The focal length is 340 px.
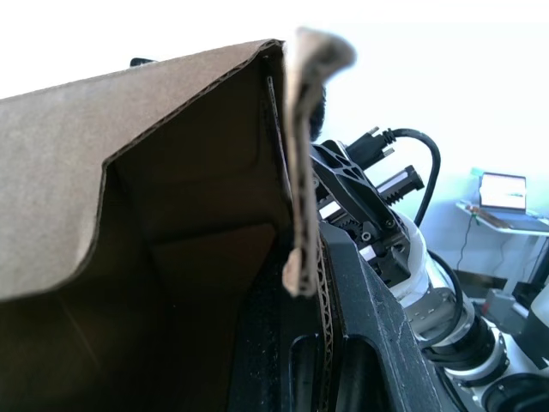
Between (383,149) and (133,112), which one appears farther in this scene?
(383,149)

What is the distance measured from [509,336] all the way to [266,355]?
349mm

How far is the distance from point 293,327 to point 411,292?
169 millimetres

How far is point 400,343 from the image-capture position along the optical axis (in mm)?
60

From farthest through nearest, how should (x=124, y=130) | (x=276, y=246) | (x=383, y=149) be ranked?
(x=383, y=149), (x=276, y=246), (x=124, y=130)

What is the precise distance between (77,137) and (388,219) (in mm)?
128

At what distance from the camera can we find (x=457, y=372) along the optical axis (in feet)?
0.94

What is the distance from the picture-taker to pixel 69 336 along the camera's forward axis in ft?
0.34

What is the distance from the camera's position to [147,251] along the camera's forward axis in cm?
14.0

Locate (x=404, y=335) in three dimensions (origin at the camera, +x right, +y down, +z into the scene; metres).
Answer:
(0.024, 0.024, 0.062)

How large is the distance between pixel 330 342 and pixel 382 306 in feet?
0.04

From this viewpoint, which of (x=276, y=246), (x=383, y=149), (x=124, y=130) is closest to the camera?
(x=124, y=130)

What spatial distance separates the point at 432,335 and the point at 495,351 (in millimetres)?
67

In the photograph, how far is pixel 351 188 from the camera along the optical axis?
0.15 meters

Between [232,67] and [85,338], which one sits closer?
[232,67]

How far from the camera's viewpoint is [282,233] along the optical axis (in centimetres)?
8.2

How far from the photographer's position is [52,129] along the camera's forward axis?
5.6cm

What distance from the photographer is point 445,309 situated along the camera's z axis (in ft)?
0.84

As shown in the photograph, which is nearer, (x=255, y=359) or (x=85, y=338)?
(x=255, y=359)

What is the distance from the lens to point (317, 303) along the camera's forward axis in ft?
0.21

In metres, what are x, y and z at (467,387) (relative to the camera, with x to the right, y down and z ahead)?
(0.170, 0.161, 0.297)

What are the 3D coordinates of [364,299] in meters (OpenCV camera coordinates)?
(0.017, 0.018, 0.063)

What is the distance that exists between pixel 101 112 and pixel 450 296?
0.880ft
